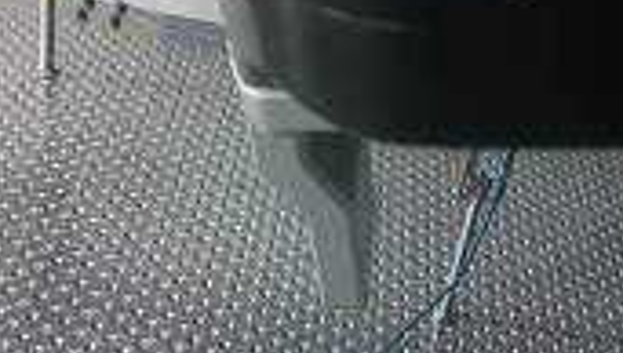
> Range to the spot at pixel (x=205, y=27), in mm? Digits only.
1116
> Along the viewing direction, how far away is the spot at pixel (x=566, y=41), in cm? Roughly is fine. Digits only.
9
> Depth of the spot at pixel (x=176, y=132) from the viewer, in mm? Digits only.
946
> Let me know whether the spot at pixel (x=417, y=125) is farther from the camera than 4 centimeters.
yes
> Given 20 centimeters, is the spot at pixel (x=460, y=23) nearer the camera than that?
yes
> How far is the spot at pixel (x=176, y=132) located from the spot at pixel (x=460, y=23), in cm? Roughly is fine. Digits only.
87
